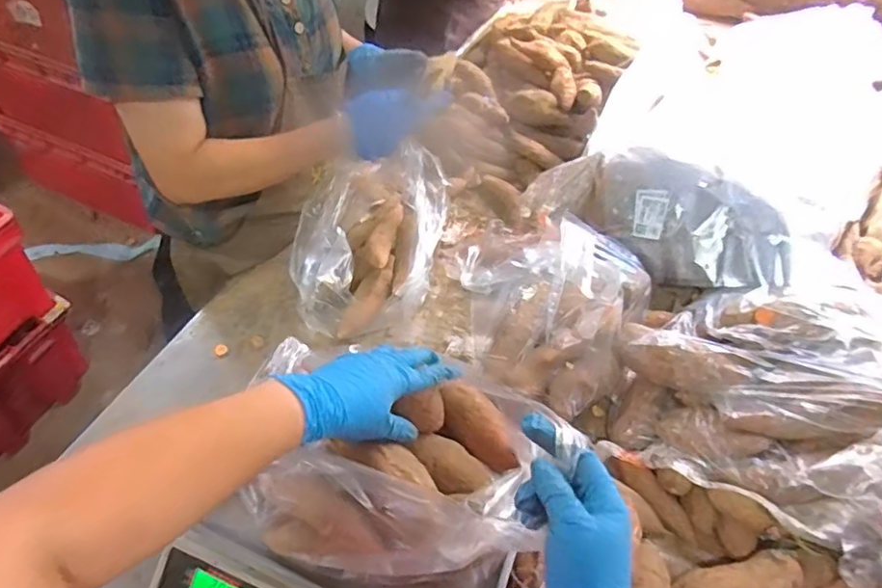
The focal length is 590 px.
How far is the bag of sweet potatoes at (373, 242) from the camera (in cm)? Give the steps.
Opposite edges: (403, 145), (402, 332)
Actual span ≈ 27.8 cm
Span in pixels = √((403 − 402)² + (332 − 145)²) = 187 px
Depth = focal length × actual span ÷ span in pixels = 590 × 27.8 ÷ 187 = 87.7 cm
